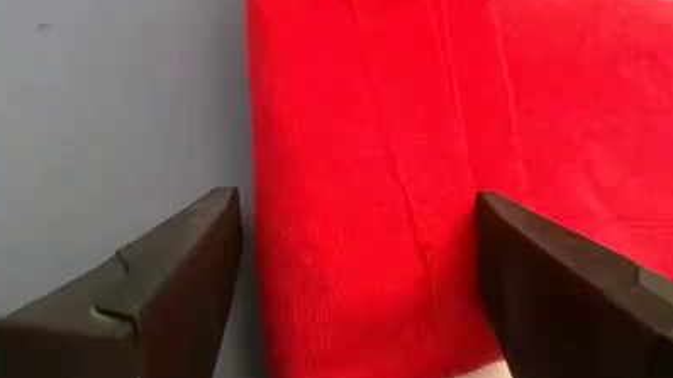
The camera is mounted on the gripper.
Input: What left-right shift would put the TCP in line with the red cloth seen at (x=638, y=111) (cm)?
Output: 8.1 centimeters right
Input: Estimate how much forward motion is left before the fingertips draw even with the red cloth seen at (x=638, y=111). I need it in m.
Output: Approximately 0.047 meters
